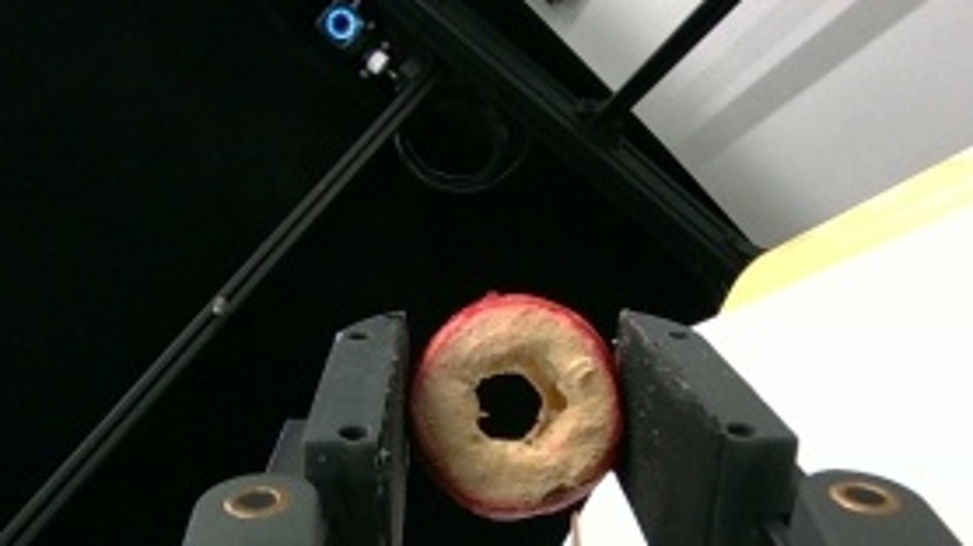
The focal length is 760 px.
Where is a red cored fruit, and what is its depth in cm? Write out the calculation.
Pixel: (516, 337)
Endpoints: (498, 294), (531, 512)
Apparent size = √((531 − 498)² + (512 − 294)²) = 220 px
True size ≈ 3.1 cm
Distance from the camera = focal length × true size / apparent size = 760 × 3.1 / 220 = 10.7 cm
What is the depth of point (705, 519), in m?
0.077
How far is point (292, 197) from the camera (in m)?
1.345
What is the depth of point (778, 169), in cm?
163.7
